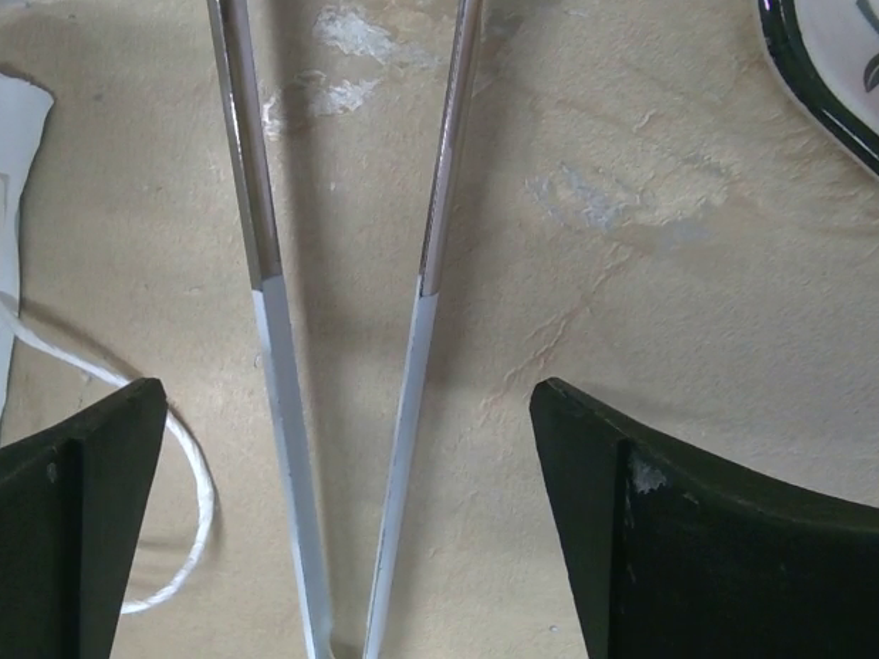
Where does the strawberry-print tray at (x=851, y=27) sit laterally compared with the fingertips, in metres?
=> right 0.105
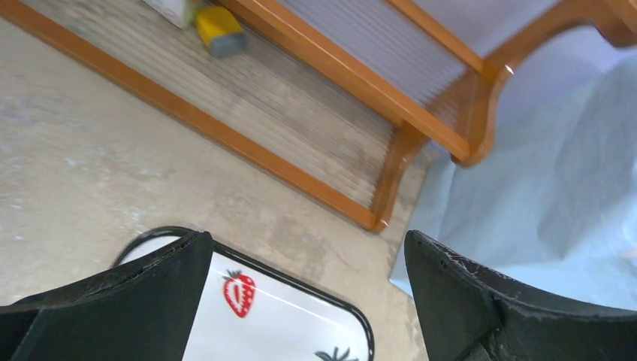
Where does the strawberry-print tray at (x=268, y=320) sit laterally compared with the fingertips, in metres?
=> left 0.046
